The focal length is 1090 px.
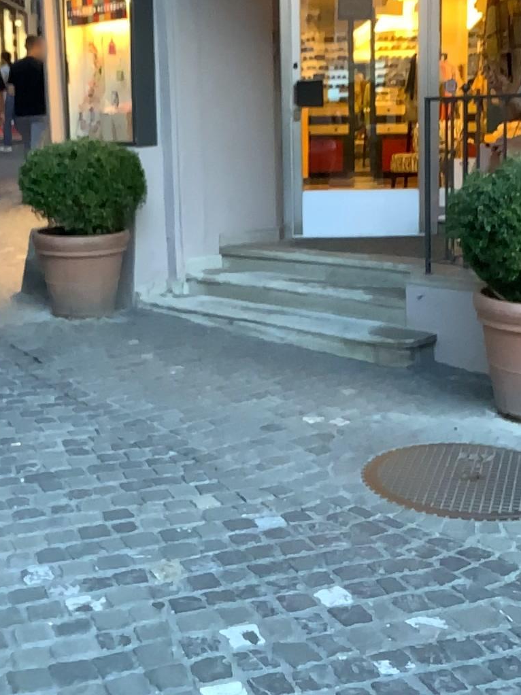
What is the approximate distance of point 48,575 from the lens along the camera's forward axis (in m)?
2.96

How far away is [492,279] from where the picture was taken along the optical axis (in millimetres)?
4307

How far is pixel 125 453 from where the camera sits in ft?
12.9

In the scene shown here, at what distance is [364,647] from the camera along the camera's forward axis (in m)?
2.61

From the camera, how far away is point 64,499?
3.49 metres

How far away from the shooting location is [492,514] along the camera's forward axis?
343cm

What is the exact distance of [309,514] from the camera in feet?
11.1

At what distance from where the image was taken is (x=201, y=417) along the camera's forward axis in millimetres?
4349

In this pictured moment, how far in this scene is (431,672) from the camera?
8.24ft
